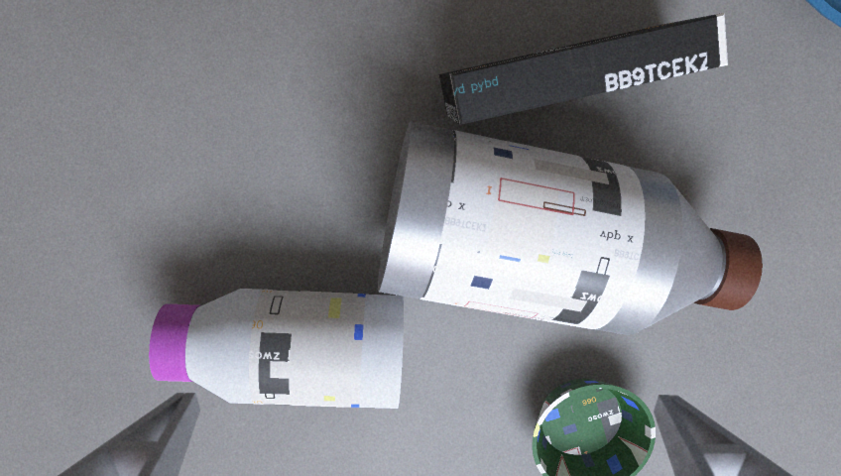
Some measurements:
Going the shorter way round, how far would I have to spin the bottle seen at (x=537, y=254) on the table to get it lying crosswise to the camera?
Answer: 12 degrees
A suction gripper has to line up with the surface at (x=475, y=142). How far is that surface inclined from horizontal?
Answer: 73 degrees
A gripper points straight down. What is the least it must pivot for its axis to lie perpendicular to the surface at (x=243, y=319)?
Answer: 50 degrees
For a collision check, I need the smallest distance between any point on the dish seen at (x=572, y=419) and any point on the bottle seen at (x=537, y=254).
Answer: 3.2 cm
